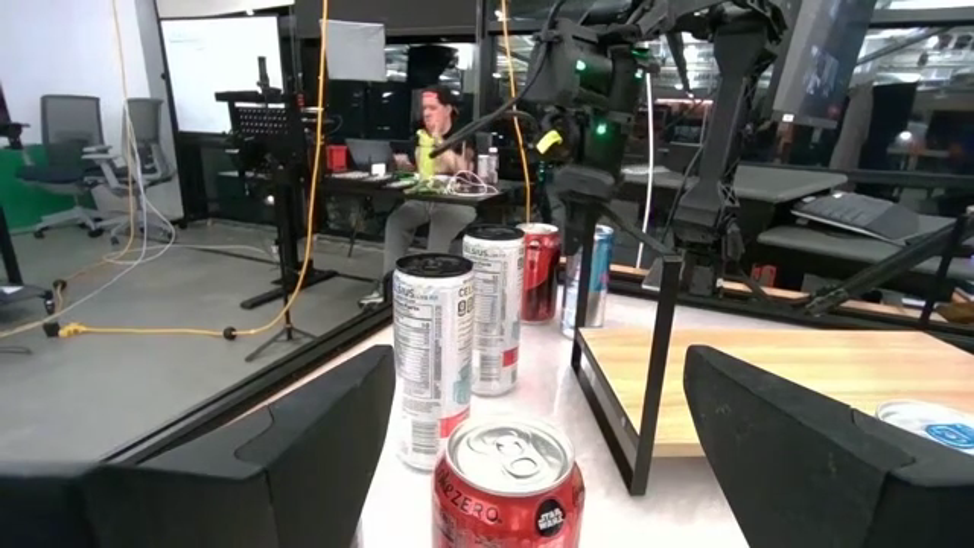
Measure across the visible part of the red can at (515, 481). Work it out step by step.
Physical size ~ 6.8 cm
Opposite edges: (434, 481), (583, 481)
Size in the image = 583 - 434 = 149 px
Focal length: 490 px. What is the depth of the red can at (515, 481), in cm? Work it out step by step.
Depth = focal length * physical size / size in the image = 490 * 6.8 / 149 = 22.4 cm
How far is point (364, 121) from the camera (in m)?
3.568
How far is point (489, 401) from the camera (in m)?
0.473
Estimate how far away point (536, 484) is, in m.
0.210
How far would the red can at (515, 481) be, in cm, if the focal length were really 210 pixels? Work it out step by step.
Depth = focal length * physical size / size in the image = 210 * 6.8 / 149 = 9.6 cm
